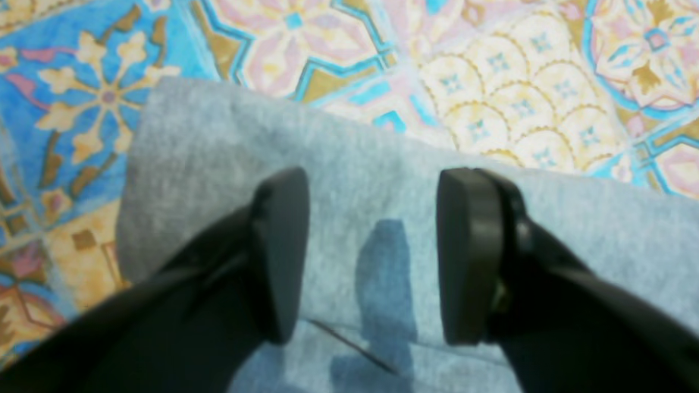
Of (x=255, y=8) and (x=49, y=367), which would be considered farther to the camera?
(x=255, y=8)

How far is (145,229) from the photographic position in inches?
6.03

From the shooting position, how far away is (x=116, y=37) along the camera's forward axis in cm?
20.4

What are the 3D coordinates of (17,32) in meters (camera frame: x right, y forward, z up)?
(-0.149, 0.203, 0.074)

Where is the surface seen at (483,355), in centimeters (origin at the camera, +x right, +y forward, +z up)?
(6.0, 17.5, -7.1)

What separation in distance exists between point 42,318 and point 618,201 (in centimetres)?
26.4

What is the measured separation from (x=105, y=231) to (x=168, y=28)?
0.321ft

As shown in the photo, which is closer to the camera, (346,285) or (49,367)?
(49,367)

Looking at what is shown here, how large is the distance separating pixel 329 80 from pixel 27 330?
0.169 m

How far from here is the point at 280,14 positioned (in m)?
0.210

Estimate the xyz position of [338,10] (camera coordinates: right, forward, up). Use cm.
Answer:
(-0.5, 21.2, 9.2)

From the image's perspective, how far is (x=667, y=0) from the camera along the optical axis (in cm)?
22.4

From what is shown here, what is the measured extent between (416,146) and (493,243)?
10.8cm

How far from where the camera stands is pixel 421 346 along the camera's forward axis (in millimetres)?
176

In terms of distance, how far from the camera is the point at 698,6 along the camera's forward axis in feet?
0.737

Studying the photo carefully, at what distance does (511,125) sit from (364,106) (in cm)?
7.5

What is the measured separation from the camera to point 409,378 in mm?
176

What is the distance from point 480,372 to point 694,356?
138 mm

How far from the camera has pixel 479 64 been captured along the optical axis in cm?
21.1

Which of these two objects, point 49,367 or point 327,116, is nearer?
point 49,367

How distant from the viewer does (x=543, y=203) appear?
19.0cm
